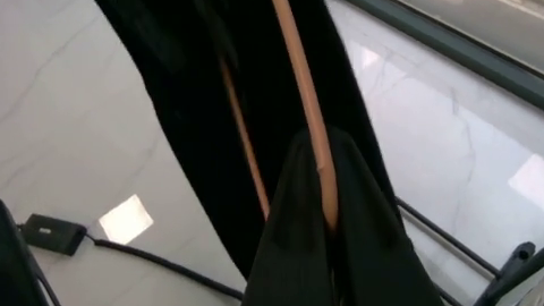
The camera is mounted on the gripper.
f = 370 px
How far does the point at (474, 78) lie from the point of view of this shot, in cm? 120.5 cm
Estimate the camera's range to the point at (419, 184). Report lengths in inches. 42.2 in
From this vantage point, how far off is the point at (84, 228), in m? 1.227 m
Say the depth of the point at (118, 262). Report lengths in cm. 115.2 cm
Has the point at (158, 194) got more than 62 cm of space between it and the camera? Yes
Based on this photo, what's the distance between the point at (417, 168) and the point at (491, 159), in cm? 21.7 cm
